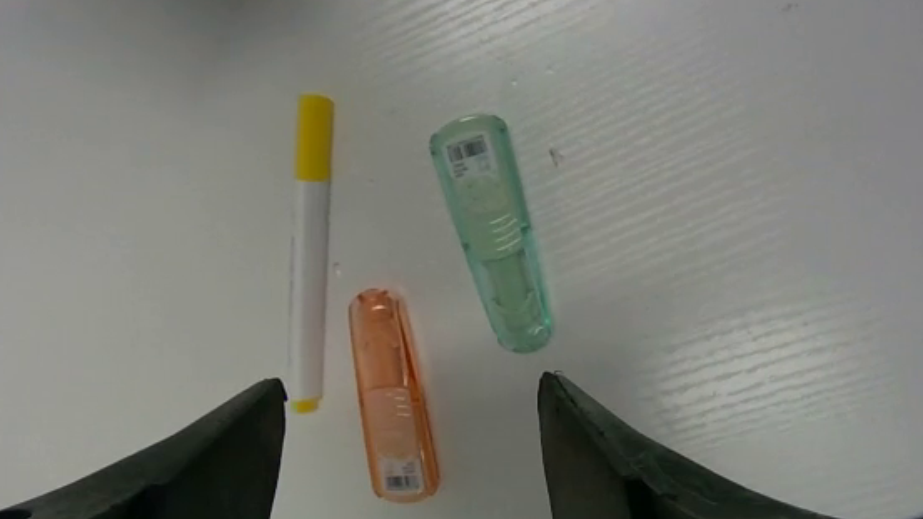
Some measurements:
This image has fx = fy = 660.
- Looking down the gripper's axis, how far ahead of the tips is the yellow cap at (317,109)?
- about 12.8 cm
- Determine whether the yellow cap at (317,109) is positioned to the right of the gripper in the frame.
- no
